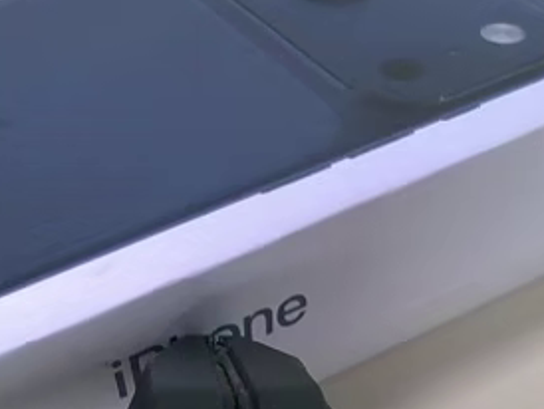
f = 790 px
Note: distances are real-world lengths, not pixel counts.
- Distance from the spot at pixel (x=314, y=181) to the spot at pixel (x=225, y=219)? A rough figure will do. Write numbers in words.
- thirteen millimetres
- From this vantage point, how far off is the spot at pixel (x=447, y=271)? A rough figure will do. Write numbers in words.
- one hundred twenty-two millimetres
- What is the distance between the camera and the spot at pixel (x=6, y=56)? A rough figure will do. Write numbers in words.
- one hundred twenty-five millimetres
